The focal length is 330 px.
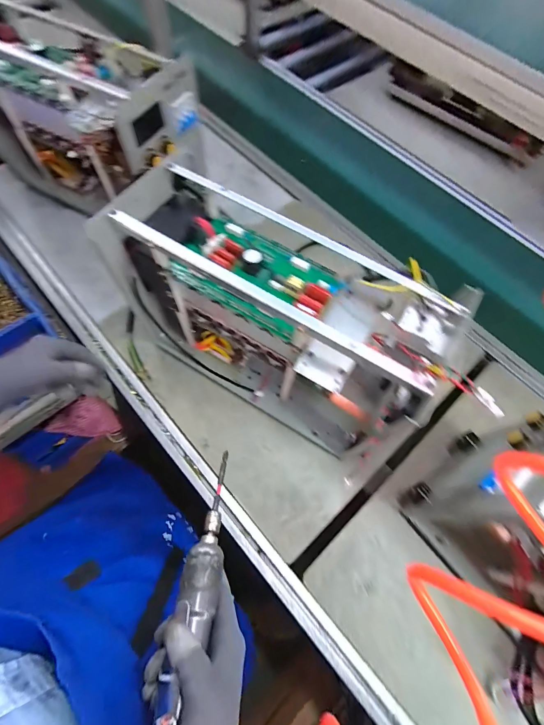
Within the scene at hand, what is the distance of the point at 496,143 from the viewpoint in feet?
3.337

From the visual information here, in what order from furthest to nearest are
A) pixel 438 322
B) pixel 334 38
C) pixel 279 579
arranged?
1. pixel 334 38
2. pixel 279 579
3. pixel 438 322

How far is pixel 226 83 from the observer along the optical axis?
3.393 feet

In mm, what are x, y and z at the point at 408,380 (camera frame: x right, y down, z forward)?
(145, 19, 349)

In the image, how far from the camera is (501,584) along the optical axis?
19.90 inches

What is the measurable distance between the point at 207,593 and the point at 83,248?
0.816 metres

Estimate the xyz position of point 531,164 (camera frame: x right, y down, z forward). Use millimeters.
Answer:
(796, -609, 1007)

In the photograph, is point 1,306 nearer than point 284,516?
No

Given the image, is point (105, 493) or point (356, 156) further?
point (356, 156)

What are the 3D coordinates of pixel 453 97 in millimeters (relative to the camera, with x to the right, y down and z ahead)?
(544, -792, 981)

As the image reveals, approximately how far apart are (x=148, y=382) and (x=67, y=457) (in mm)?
401

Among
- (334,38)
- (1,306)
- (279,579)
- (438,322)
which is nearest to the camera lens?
(438,322)

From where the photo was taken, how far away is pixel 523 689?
0.449 m

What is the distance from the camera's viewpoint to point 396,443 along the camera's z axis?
2.055 ft

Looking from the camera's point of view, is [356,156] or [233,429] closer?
[233,429]

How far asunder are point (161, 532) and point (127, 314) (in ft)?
1.440

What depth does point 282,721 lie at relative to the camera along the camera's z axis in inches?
35.81

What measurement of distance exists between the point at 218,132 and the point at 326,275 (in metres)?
0.805

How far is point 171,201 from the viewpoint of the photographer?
50.8 centimetres

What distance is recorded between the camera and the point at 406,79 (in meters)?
1.024

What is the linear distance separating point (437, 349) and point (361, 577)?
397 mm

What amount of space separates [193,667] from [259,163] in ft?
3.745

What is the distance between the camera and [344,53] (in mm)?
1145
